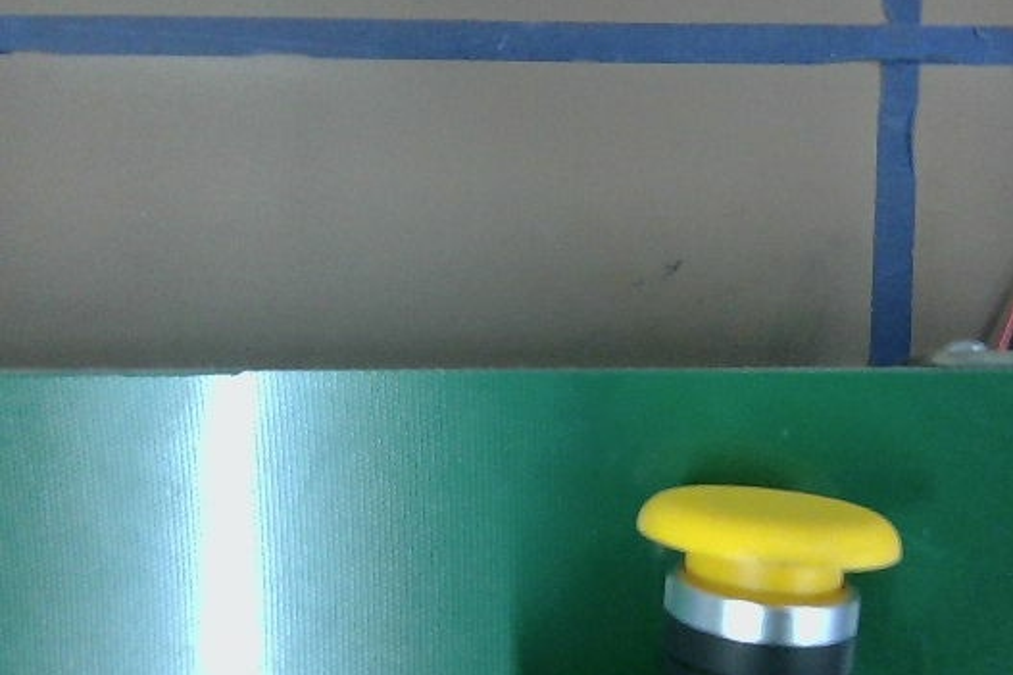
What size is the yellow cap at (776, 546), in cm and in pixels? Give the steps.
True size ~ 4.2 cm
Opposite edges: (641, 531), (898, 561)
Apparent size = sqrt((898 - 641)**2 + (561 - 531)**2) = 259 px
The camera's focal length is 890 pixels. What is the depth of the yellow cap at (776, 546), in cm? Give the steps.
Distance from the camera = focal length * true size / apparent size = 890 * 4.2 / 259 = 14.4 cm
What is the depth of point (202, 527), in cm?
16.1
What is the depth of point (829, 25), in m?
0.225
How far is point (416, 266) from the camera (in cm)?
22.8
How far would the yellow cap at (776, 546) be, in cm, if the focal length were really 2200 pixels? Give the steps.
Distance from the camera = focal length * true size / apparent size = 2200 * 4.2 / 259 = 35.7 cm
